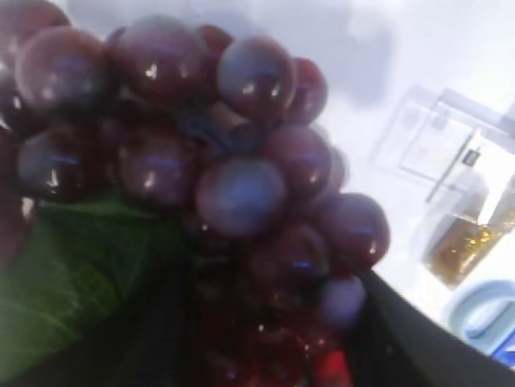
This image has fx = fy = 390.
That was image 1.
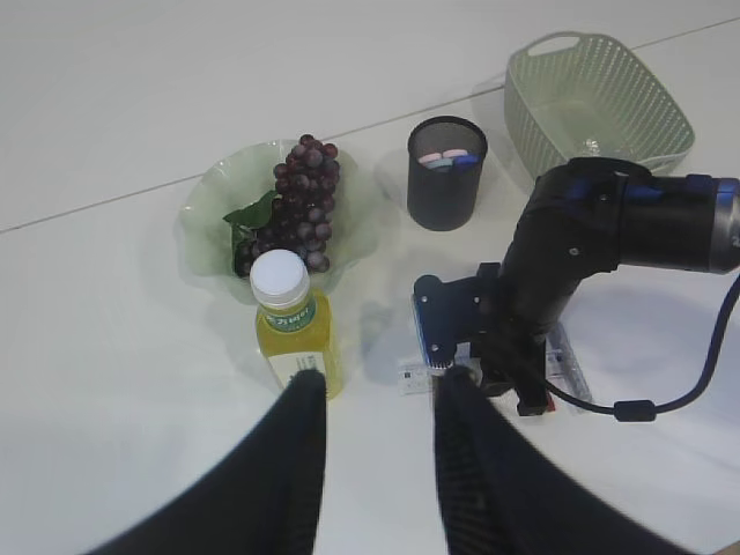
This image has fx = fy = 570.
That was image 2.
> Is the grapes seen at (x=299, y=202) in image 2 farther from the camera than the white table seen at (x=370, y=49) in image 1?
yes
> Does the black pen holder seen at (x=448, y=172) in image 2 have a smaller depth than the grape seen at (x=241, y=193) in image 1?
no
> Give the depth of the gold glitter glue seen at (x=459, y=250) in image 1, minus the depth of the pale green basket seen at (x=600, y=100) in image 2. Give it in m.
-0.587 meters
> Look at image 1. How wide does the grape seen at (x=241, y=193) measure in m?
approximately 0.019 meters
